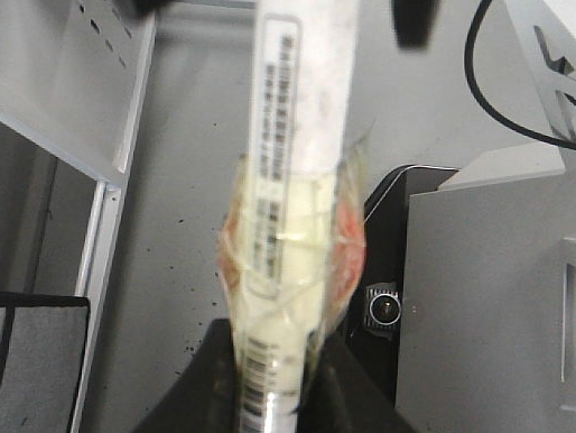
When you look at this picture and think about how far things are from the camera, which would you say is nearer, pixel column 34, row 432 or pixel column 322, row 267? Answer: pixel column 322, row 267
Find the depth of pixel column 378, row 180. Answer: 108.3 centimeters
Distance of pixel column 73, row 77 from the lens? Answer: 52.7 centimeters
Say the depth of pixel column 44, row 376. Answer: 52.2 centimeters
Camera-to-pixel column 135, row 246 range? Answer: 105.4 centimeters
